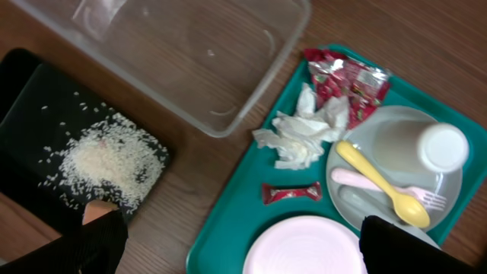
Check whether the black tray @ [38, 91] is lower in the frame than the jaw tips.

no

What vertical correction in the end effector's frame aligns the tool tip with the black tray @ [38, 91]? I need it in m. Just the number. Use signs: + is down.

0.029

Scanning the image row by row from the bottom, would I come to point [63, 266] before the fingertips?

yes

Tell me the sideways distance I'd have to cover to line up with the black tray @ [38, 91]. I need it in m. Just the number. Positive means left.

0.313

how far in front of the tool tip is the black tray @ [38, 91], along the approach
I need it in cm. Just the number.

29.4

